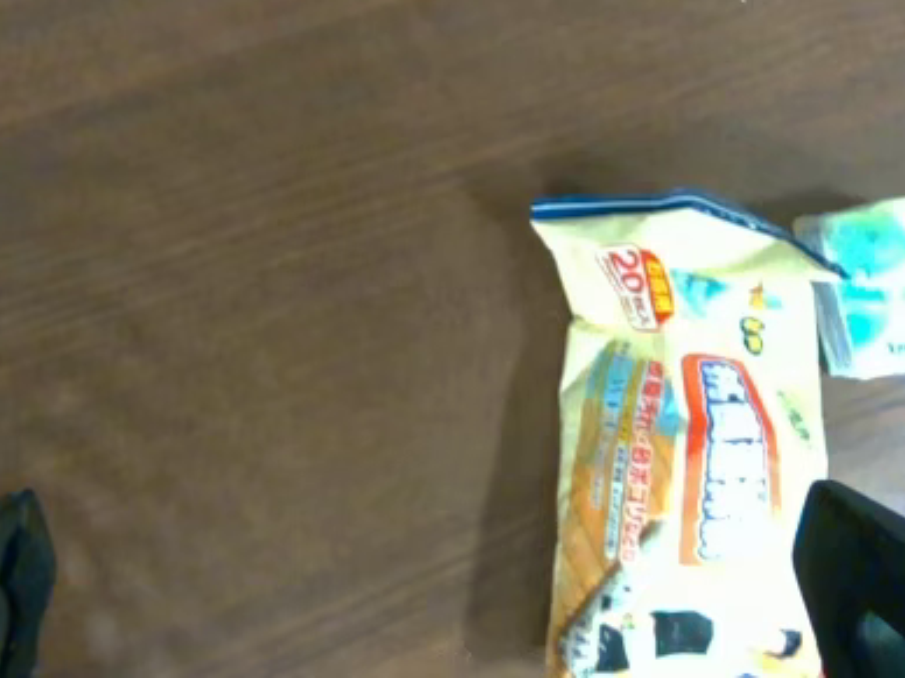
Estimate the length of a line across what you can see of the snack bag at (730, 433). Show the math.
Actual size ≈ 10.8 cm
Endpoints: (564, 438), (823, 431)
Size in pixels = √((823 − 564)² + (438 − 431)²) = 259 px
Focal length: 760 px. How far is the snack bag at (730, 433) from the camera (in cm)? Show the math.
Distance from the camera = focal length × actual size ÷ size in pixels = 760 × 10.8 ÷ 259 = 31.7 cm
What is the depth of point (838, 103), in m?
0.373
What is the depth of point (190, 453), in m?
0.335
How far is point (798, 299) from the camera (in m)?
0.328
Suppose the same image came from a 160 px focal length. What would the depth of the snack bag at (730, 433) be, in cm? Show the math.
Distance from the camera = focal length × actual size ÷ size in pixels = 160 × 10.8 ÷ 259 = 6.7 cm
